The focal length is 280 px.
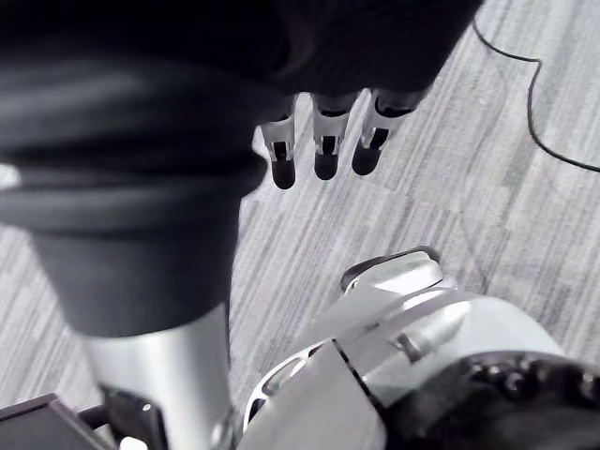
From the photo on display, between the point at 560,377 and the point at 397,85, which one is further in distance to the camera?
the point at 560,377

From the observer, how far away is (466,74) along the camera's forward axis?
583mm

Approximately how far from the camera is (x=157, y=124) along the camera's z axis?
4.5cm

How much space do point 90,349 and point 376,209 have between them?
0.579 metres

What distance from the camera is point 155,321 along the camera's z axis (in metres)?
0.062

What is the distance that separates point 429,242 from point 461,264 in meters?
0.070

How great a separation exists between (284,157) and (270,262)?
487 mm

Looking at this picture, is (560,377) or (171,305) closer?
(171,305)

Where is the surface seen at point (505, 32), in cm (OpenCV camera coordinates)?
(43.1, -40.7, 56.0)

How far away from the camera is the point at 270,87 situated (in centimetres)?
5.3

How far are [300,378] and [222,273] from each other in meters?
0.119

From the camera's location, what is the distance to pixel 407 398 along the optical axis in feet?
0.385

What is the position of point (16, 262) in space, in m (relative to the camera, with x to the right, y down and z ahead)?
(-0.800, 0.081, 0.819)

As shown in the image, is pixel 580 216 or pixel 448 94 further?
pixel 448 94

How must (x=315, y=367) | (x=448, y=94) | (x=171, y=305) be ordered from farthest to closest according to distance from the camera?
(x=448, y=94), (x=315, y=367), (x=171, y=305)

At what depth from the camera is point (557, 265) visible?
508 millimetres

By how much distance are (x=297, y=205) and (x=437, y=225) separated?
0.288 metres

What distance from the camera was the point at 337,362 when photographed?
158 millimetres

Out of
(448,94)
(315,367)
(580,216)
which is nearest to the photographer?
(315,367)

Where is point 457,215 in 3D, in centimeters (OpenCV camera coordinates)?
(32.7, -3.9, 55.6)

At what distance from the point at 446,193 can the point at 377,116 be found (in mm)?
511

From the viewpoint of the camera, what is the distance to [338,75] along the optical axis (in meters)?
0.058

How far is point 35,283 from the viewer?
2.594 ft
